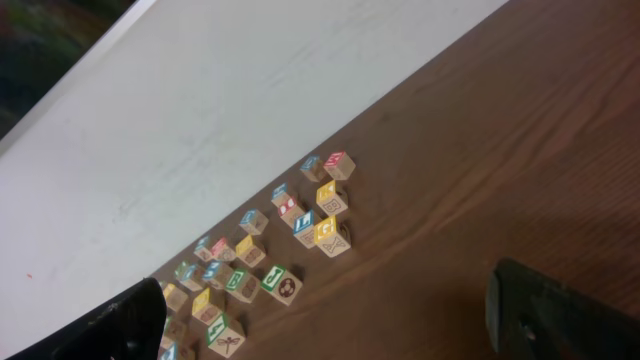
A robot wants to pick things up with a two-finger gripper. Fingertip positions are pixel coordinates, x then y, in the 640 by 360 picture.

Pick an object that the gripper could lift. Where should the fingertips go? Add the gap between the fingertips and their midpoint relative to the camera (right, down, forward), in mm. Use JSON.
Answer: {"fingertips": [[245, 312], [252, 267]], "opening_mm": 72, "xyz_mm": [-87, 141, 417]}

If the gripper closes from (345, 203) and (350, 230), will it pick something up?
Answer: No

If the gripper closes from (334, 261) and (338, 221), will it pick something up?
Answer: Yes

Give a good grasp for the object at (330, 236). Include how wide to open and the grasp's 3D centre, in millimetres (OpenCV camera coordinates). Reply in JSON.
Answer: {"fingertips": [[317, 251], [356, 231]], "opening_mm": 55, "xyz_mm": [22, 72, 372]}

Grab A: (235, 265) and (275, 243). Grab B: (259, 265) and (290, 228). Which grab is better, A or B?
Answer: A

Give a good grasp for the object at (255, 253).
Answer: [[241, 265], [268, 243]]

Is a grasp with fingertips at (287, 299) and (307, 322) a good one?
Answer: No

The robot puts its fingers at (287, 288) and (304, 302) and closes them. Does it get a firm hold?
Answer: No

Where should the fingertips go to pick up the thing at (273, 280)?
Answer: [[261, 308], [309, 265]]

